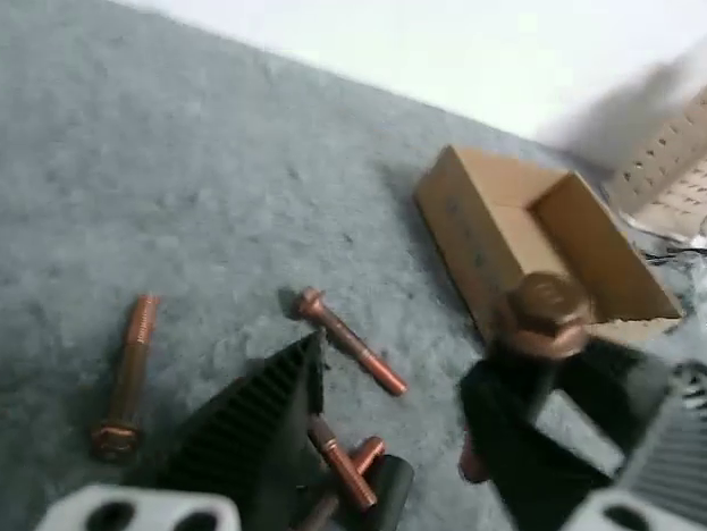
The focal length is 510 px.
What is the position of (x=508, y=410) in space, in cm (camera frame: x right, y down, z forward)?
(3.4, 3.1, 11.1)

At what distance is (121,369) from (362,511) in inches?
4.43

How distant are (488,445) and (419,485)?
0.14 meters

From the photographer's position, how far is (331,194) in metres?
0.35

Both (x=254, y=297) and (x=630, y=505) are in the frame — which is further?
(x=254, y=297)

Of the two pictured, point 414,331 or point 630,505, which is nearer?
point 630,505

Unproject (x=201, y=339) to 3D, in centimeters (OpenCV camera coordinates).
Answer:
(-7.0, 3.4, 23.6)

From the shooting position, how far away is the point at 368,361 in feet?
0.87

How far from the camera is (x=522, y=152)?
55.2 cm

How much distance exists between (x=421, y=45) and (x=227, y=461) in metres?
0.46

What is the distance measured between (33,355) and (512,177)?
1.148 ft

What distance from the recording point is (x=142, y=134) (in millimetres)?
305

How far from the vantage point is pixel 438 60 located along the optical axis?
0.49 m

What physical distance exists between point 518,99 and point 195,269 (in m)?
0.42

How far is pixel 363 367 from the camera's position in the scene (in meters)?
0.27

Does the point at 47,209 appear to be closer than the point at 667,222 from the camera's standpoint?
Yes

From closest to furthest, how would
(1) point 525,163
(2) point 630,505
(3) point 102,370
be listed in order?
(2) point 630,505 < (3) point 102,370 < (1) point 525,163

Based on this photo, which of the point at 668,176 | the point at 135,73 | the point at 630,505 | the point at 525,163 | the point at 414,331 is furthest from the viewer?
the point at 668,176

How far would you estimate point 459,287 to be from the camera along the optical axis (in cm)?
34.4

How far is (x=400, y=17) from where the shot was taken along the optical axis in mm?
449

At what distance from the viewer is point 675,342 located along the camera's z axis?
0.44 metres

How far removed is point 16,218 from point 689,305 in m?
0.55

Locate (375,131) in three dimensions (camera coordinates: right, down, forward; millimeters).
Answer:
(18, -114, 434)
